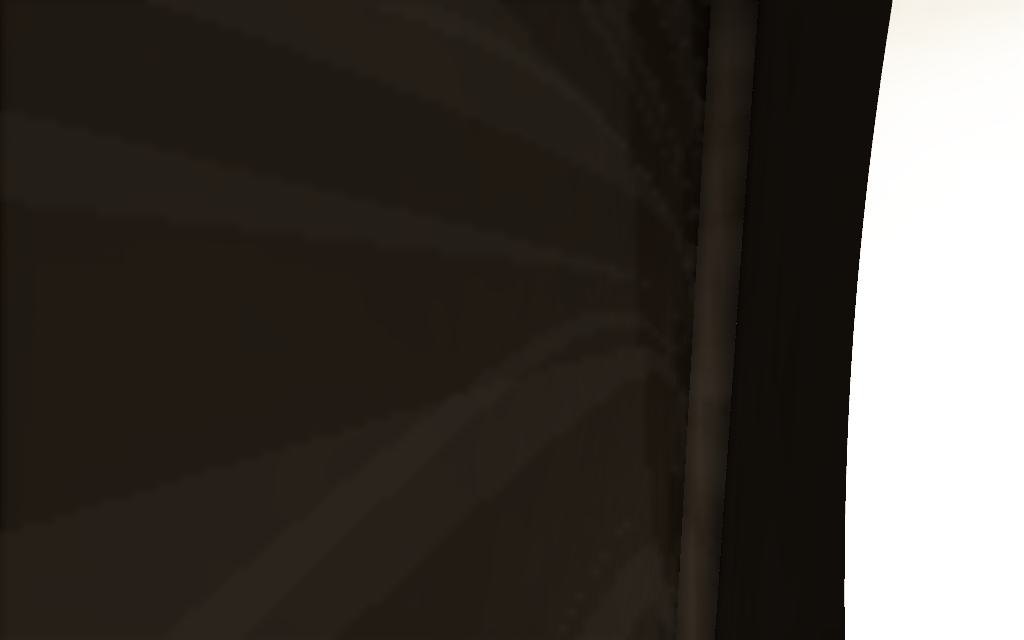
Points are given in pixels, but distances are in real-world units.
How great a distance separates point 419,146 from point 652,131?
23.70 inches

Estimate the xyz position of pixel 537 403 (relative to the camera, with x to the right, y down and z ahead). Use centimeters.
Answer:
(1.7, 5.5, 37.3)

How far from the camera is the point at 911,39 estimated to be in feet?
4.025

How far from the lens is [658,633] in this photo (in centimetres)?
129.5

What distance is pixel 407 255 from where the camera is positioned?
0.216 meters

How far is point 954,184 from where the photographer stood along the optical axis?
124.0 centimetres

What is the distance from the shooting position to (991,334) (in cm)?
126.0

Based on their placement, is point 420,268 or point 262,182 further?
point 420,268

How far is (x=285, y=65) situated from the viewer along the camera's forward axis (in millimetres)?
154

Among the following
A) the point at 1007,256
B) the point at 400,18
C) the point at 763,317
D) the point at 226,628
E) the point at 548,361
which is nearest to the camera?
the point at 763,317

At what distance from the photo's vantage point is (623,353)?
655 millimetres

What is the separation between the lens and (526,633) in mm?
383

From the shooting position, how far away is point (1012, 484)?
1.291m

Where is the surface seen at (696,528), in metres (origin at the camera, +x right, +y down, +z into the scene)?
(0.586, 0.662, 1.814)

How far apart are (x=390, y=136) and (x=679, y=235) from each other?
3.421ft

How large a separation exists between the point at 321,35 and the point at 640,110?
555mm

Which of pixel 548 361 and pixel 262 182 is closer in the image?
pixel 262 182

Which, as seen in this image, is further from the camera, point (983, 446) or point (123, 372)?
point (983, 446)

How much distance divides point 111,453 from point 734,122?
1725mm

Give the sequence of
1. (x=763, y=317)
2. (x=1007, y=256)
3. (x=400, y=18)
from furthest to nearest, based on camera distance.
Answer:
(x=1007, y=256) > (x=400, y=18) > (x=763, y=317)

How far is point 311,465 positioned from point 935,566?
5.599ft

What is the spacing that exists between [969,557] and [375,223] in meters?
1.714

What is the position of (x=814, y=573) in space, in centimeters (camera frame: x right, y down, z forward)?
(1.1, 0.9, 2.1)
